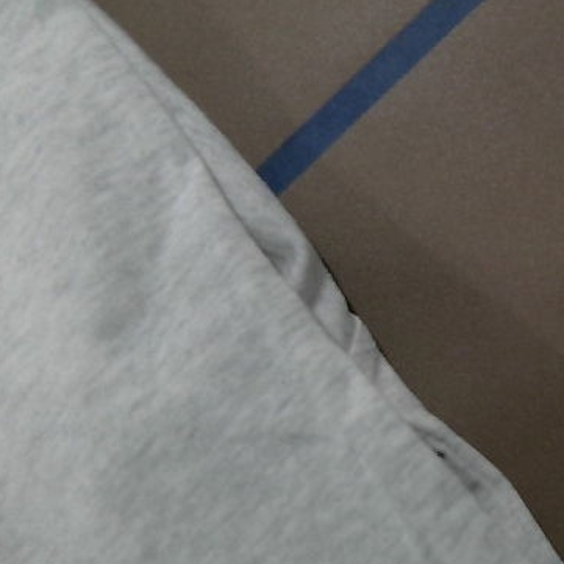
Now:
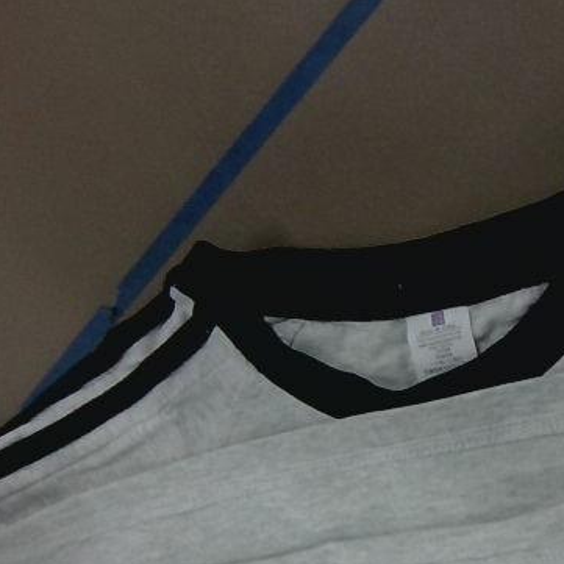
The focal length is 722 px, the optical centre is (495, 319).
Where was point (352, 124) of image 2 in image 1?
[359, 226]
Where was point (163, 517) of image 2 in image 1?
out of view
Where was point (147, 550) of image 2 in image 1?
out of view
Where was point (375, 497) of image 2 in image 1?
out of view
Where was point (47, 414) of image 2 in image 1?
out of view
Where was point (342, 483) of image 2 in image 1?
out of view
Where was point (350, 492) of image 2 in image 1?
out of view
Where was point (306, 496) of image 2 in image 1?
out of view
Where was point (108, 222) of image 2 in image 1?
out of view
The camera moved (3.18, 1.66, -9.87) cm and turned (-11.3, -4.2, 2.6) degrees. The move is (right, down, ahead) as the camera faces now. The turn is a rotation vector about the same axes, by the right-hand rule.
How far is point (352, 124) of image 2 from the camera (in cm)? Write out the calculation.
Match in image 1: (359, 226)
Lens distortion: small
With the camera's turn undone = (359, 226) rotated by (11.3, 4.2, -2.6) degrees = (401, 83)
Parallax in x = 401 - 352 = 49 px
Pixels from centre = 401 - 495 = -94 px
Depth = (focal length * move right - pixels from centre * move ahead) / parallax = (722 * 3.18 - (-94) * (-9.87)) / 49 = (2295.96 - 927.78) / 49 = 1368.18 / 49 = 27.9 cm
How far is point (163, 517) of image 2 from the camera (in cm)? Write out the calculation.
Match in image 1: out of view, so can't triangulate
Depth by eye: about 31.2 cm
